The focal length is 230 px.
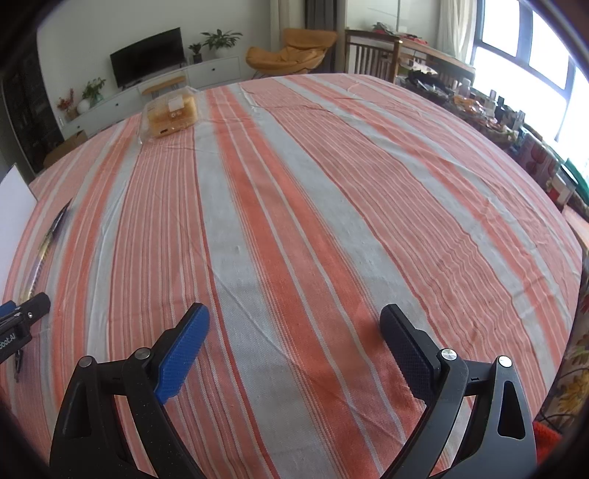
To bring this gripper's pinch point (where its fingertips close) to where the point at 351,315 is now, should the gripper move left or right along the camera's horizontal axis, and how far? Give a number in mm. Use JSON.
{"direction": "right", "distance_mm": 31}

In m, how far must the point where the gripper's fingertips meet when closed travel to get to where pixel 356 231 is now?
0.065

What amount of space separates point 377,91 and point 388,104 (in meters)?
0.085

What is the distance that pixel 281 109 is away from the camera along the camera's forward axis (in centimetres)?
29.0

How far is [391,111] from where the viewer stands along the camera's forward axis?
0.304 metres

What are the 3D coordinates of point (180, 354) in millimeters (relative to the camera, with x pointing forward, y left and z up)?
(75, 44, -44)

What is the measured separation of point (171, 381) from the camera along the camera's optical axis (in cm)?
6.3

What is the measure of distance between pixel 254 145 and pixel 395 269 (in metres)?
0.183

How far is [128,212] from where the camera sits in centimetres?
17.0

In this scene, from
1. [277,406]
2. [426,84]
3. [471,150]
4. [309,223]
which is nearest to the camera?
[277,406]

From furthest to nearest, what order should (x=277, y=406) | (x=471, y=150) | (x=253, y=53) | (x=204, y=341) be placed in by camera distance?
(x=253, y=53) → (x=471, y=150) → (x=204, y=341) → (x=277, y=406)

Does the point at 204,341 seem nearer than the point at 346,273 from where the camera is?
Yes

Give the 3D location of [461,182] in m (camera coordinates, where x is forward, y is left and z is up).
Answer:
(0.188, -0.184, 0.066)

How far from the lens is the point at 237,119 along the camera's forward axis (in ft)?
0.893

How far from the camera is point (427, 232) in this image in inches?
5.81

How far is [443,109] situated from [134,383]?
608mm

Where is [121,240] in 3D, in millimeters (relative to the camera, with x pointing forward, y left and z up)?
(150, 140, 3)

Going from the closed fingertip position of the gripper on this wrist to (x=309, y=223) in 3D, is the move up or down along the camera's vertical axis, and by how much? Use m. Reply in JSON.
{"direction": "up", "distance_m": 0.050}

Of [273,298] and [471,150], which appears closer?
[273,298]

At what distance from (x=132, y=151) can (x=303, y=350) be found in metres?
0.329

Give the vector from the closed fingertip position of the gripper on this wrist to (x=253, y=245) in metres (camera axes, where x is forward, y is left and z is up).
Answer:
(0.015, 0.025, 0.035)

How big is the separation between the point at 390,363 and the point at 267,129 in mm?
260

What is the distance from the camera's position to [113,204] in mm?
179

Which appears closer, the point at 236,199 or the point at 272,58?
the point at 236,199

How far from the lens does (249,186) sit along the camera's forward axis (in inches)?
7.09

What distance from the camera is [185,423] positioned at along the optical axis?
78 mm

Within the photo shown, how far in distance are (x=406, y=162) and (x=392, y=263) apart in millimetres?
132
